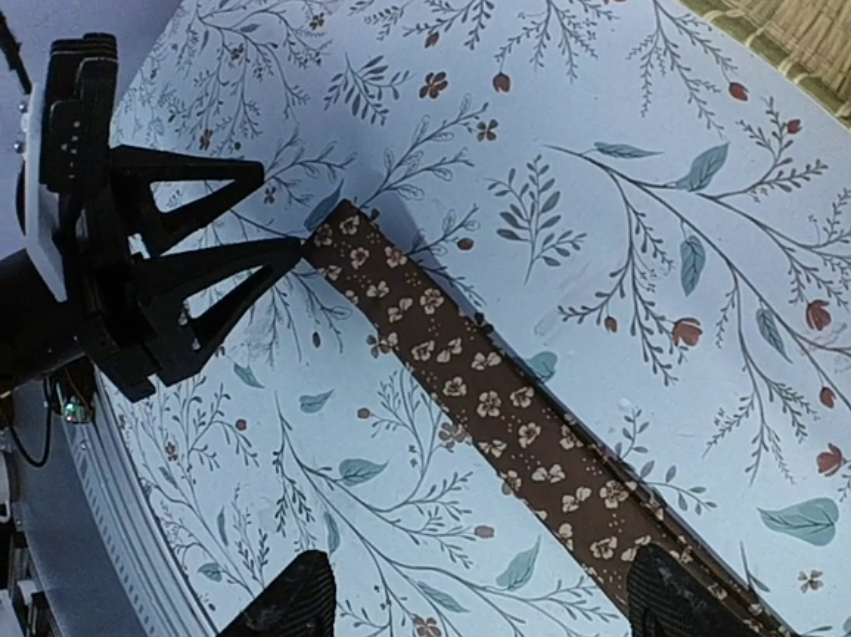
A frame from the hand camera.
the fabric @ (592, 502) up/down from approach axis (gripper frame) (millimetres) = down: 58
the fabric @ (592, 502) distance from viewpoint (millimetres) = 184
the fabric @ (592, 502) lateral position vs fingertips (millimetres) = right: 45
